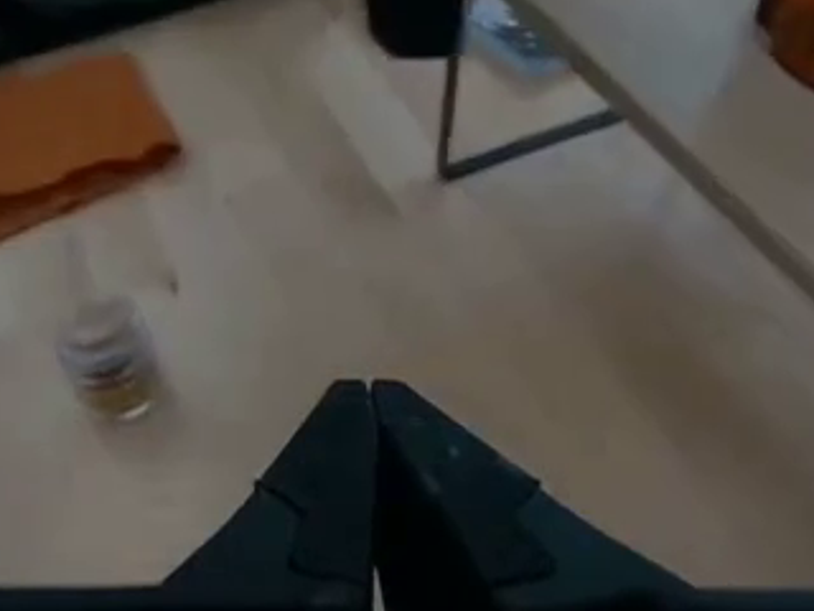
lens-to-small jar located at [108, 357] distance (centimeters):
36.1
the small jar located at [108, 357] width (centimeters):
4.0
